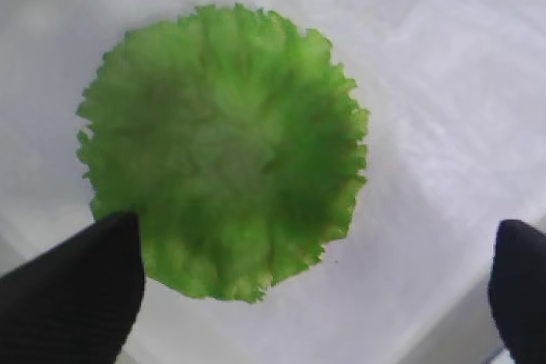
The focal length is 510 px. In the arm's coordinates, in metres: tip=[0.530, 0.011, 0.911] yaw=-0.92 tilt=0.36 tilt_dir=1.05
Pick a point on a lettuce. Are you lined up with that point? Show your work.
Lettuce: at (223, 148)
Where the gripper would land: (349, 192)
Offset right in the picture ≈ -0.050 m
Offset up in the picture ≈ 0.017 m
Picture right, in the arm's axes = (cos(yaw), sin(yaw)) = (cos(-0.92), sin(-0.92)) = (0.606, -0.796)
Picture up, in the arm's axes = (-sin(yaw), cos(yaw)) = (0.796, 0.606)
Move = offset right × picture right + offset up × picture up = -0.050 × (0.606, -0.796) + 0.017 × (0.796, 0.606) = (-0.017, 0.050) m
Target = tip + move = (0.530, 0.011) + (-0.017, 0.050) = (0.513, 0.061) m
Length of the move = √((-0.017)² + 0.050²) = 0.053 m
Lined up (within 0.02 m)? 0.053 ≥ 0.02, so no
